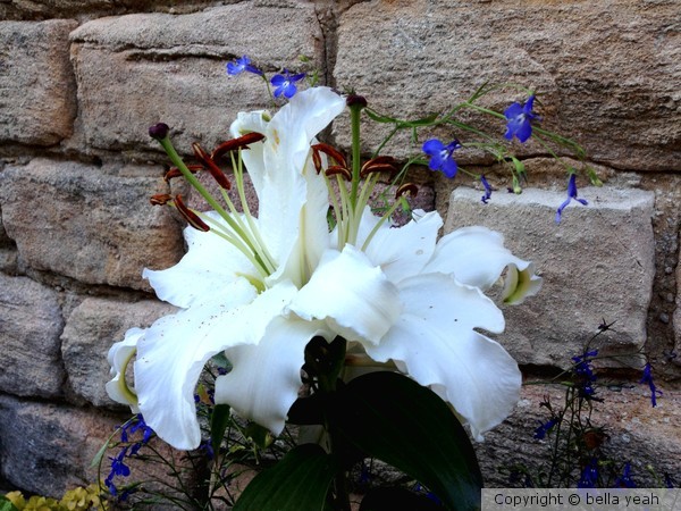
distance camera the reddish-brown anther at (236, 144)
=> 63.2cm
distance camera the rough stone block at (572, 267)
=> 80.2cm
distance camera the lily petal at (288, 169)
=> 64.8cm
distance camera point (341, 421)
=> 63.9cm
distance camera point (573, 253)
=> 80.0cm
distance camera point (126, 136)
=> 98.5cm
